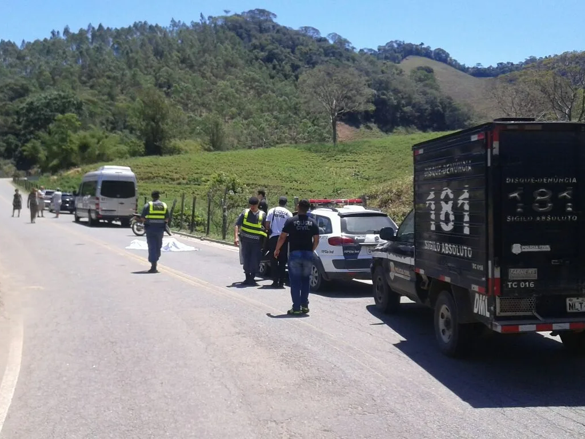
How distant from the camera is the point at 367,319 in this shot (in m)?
9.81

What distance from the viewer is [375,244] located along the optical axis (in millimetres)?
11751

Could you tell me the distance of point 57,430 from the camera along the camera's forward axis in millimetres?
5362

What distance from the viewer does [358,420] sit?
5.57 metres

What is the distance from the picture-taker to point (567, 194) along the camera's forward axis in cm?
672

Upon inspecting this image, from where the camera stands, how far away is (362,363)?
736 centimetres

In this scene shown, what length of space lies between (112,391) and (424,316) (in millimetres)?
5293

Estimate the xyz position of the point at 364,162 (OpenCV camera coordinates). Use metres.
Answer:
(8.50, -6.75, 78.29)

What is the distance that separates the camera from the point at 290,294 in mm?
12071

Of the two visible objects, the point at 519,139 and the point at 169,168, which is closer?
the point at 519,139

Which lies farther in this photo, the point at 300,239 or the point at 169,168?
the point at 169,168

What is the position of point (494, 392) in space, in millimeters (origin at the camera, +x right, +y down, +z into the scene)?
(1921, 1644, 6346)

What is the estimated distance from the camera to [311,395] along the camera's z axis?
621 cm

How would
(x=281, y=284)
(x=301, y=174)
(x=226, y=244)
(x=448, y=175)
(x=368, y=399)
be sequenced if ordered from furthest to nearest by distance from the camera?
(x=301, y=174)
(x=226, y=244)
(x=281, y=284)
(x=448, y=175)
(x=368, y=399)

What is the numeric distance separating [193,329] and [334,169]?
214 ft

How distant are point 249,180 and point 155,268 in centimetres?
4704

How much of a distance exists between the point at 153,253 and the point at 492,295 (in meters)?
10.1

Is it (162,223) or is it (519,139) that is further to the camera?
(162,223)

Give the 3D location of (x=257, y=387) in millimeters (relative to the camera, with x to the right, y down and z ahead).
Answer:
(-338, 1637, 6485)

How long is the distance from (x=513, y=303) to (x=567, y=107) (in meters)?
40.8

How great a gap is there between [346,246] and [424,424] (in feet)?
20.8

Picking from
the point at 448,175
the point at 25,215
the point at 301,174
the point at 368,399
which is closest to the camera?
the point at 368,399

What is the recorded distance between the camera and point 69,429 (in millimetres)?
5371
